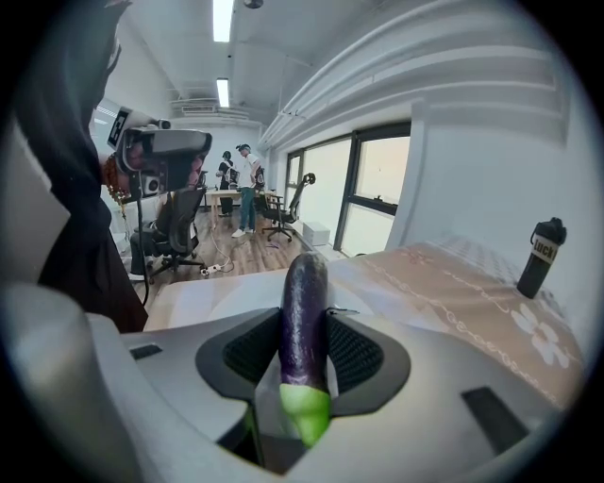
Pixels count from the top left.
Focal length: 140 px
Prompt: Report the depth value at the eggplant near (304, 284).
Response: Looks like 0.10 metres.

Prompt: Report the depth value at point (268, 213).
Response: Looks like 2.52 metres.

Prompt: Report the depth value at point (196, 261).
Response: Looks like 1.61 metres.

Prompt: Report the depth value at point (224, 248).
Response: Looks like 2.04 metres.

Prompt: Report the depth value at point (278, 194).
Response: Looks like 4.11 metres.

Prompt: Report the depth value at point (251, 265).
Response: Looks like 1.75 metres.

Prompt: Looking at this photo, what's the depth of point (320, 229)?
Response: The camera is 2.26 metres from point (320, 229).

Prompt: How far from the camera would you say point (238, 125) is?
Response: Its depth is about 3.40 metres.

